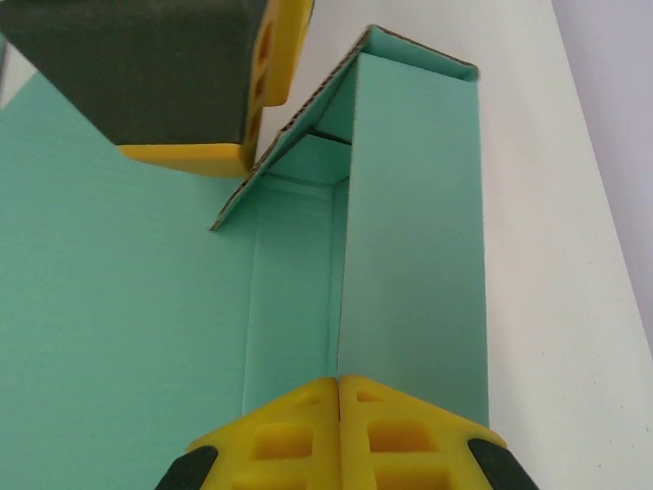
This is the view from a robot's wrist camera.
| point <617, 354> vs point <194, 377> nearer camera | Point <194, 377>. |
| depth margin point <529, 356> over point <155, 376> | 10.4 cm. |
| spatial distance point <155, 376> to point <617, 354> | 32.7 cm. |
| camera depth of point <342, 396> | 8.0 cm. |
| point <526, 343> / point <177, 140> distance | 25.5 cm. |
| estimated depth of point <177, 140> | 7.7 cm. |
